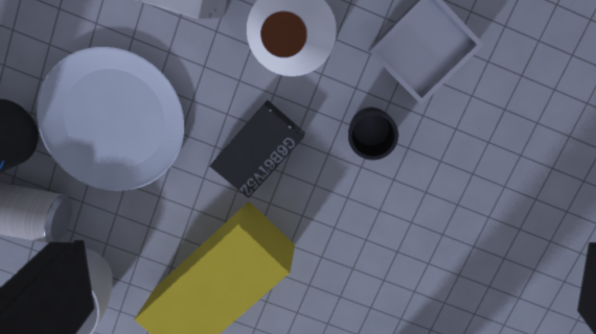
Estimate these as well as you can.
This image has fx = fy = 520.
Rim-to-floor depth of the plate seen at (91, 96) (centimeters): 1.0
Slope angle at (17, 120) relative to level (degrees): 90
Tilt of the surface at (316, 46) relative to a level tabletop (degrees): 62
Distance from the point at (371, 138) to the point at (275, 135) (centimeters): 10.4
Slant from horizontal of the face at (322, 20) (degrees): 62
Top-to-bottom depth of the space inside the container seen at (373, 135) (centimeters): 3.5
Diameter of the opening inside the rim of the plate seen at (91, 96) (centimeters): 15.1
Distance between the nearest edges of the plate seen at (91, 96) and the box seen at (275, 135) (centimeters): 3.6
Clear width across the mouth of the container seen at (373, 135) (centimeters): 4.3
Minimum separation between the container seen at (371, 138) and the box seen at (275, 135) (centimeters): 4.6
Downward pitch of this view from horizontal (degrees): 73
